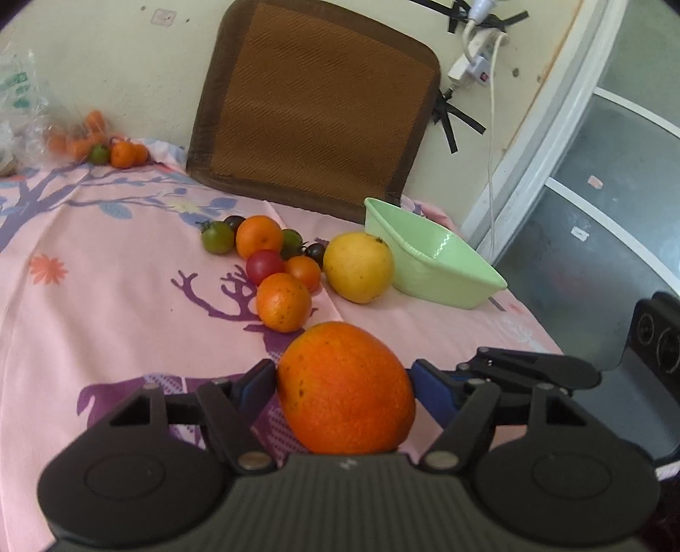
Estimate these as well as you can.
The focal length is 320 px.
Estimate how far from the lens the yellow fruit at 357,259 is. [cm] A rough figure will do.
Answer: 25
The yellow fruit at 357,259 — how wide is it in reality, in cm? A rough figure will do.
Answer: 6
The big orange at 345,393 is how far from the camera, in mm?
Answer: 114
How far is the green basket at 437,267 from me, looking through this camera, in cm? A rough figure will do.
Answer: 30
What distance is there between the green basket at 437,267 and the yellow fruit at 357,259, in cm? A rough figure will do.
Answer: 9
